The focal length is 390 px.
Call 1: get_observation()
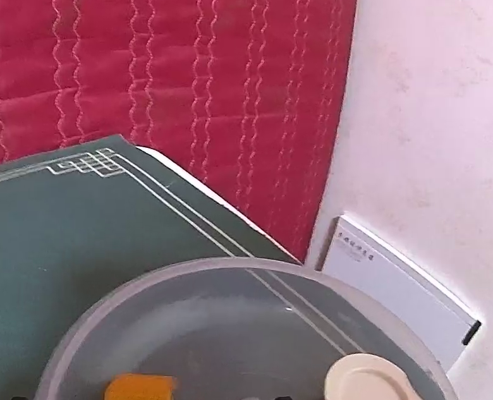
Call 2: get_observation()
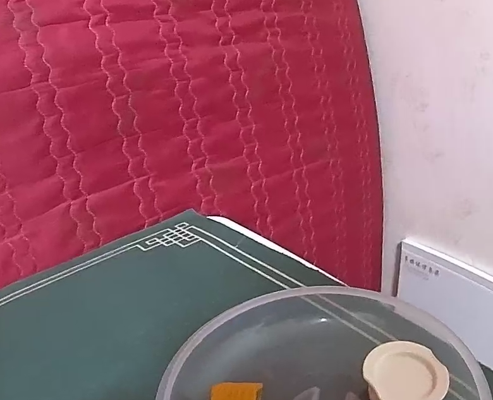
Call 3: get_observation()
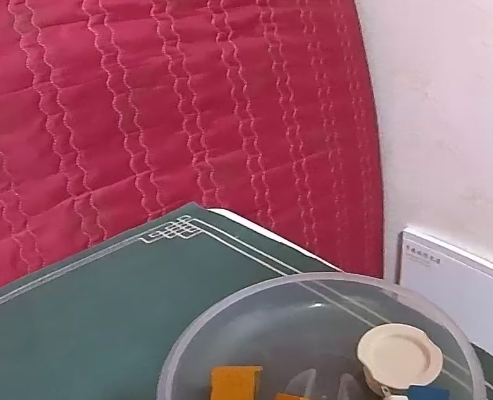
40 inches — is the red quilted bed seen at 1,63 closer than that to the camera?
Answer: yes
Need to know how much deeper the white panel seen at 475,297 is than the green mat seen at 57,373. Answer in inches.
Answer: ~19.3 inches
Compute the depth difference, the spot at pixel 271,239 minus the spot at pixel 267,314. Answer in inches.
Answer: ~6.5 inches
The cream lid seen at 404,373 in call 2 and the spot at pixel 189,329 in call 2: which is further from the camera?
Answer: the spot at pixel 189,329 in call 2
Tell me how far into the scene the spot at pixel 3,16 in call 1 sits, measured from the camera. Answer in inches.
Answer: ~13.3 inches
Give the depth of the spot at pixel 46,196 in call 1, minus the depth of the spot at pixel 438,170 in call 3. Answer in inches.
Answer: -18.8 inches
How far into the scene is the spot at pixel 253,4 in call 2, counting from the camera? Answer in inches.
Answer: ~24.7 inches
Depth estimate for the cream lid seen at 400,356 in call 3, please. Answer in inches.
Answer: ~9.9 inches
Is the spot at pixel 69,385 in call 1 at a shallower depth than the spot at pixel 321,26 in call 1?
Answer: yes
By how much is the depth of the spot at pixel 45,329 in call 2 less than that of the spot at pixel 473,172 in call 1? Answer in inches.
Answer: 12.7 inches
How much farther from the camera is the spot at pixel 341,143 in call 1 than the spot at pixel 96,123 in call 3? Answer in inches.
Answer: 13.8 inches
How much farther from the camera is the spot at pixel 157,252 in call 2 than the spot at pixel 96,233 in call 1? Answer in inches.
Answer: 7.4 inches
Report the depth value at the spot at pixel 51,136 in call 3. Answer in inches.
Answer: ~19.2 inches
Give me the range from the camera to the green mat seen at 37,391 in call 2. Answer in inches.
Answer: ~10.5 inches
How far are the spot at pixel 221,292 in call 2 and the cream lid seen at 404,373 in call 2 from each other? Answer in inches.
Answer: ~8.3 inches
